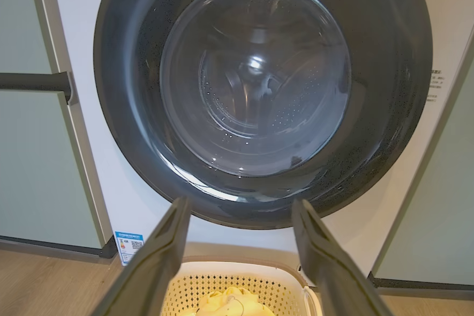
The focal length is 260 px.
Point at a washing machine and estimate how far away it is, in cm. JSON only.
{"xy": [263, 87], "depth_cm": 42.3}
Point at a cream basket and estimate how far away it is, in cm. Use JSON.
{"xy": [206, 276], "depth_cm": 55.8}
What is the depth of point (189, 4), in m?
0.36
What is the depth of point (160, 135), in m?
0.46
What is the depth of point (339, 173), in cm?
43.2
